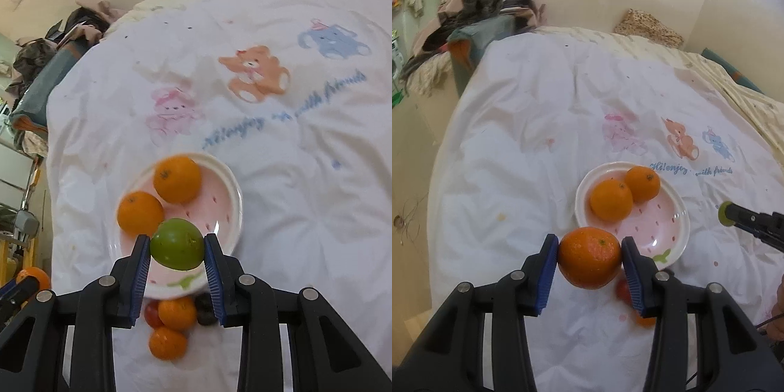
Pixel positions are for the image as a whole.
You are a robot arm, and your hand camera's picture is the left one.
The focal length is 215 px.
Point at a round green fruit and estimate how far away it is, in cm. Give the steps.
Location: (176, 243)
Edges: (168, 267), (190, 222)
Size in the image = √((190 − 168)² + (267 − 222)²) = 50 px
Physical size ≈ 2.9 cm
Depth = focal length × physical size / size in the image = 215 × 2.9 / 50 = 12.5 cm
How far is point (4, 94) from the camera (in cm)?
63.8
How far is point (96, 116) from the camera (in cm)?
47.9
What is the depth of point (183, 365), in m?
0.180
